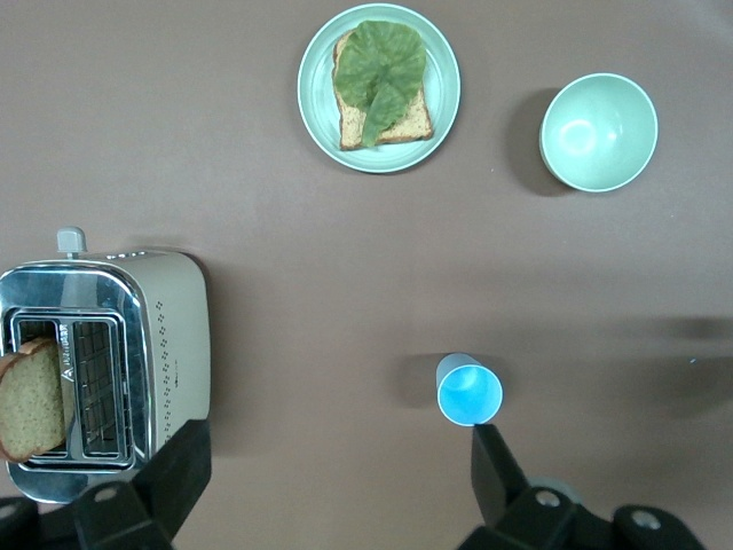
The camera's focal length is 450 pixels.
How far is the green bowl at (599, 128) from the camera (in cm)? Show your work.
Real span ≈ 13.6 cm
Edges: (598, 73), (598, 191)
Span in the image = 191 − 73 = 118 px
Depth = focal length × real span ÷ span in the image = 450 × 13.6 ÷ 118 = 51.9 cm
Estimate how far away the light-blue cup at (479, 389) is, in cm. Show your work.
Real span ≈ 8.1 cm
Edges: (438, 389), (502, 389)
Span in the image = 502 − 438 = 64 px
Depth = focal length × real span ÷ span in the image = 450 × 8.1 ÷ 64 = 57.0 cm
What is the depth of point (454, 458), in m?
0.627
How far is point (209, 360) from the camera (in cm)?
58.4
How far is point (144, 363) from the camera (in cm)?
43.1
